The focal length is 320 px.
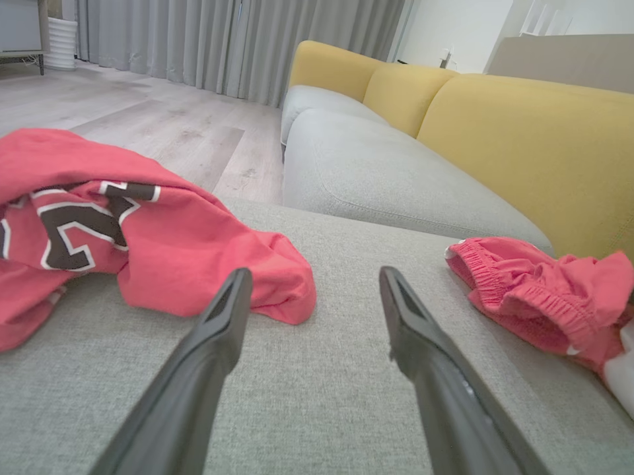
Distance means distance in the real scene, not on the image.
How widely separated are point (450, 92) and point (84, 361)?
62.55 inches

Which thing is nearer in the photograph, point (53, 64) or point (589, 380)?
point (589, 380)

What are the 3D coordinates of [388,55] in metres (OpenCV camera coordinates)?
(0.718, -1.829, 3.299)

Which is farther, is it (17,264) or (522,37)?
(522,37)

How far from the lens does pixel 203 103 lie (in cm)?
265.6

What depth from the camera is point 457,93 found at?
1.345 metres

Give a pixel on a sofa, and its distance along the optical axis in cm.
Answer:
(558, 152), 81.1 cm

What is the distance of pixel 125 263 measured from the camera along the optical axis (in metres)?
0.198

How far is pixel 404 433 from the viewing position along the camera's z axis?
0.168 meters

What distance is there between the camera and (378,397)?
0.598ft

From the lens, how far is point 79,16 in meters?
2.851

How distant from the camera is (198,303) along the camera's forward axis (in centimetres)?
18.3

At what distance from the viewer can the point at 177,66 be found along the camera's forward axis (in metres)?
3.154

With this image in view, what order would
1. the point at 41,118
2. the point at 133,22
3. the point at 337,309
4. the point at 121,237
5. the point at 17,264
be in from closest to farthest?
the point at 17,264
the point at 121,237
the point at 337,309
the point at 41,118
the point at 133,22

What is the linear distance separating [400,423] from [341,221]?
0.857 ft

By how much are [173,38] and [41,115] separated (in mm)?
1996

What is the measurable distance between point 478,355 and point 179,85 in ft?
11.712

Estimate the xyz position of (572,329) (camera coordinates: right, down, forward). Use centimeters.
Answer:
(16.7, 6.0, 20.6)
